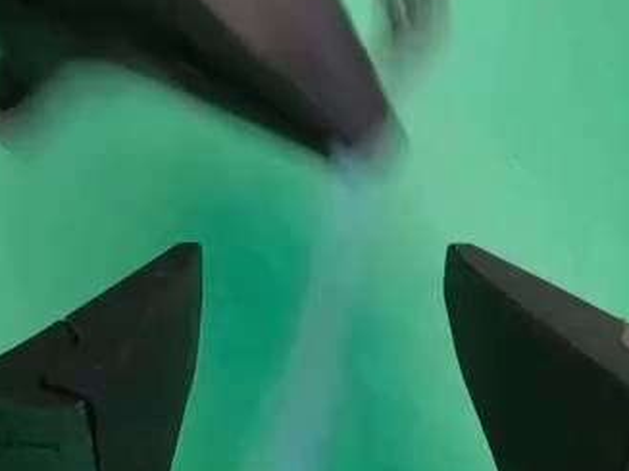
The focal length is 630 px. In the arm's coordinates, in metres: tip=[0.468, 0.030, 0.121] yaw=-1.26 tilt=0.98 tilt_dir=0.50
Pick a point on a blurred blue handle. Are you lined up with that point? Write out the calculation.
Blurred blue handle: pixel (322, 335)
Spot straight below the gripper: (393, 416)
Error right in the image ~ -0.021 m
Error up in the image ~ 0.028 m
Image right, in the arm's axes = (cos(yaw), sin(yaw)) = (cos(-1.26), sin(-1.26)) = (0.306, -0.952)
Image up, in the arm's axes = (-sin(yaw), cos(yaw)) = (0.952, 0.306)
Move = error right * image right + error up * image up = -0.021 * (0.306, -0.952) + 0.028 * (0.952, 0.306) = (0.020, 0.029) m
Target = tip + move = (0.468, 0.030) + (0.020, 0.029) = (0.488, 0.059) m
Distance to move = sqrt(0.020**2 + 0.029**2) = 0.035 m
Lined up (within 0.02 m)? 0.035 >= 0.02, so no
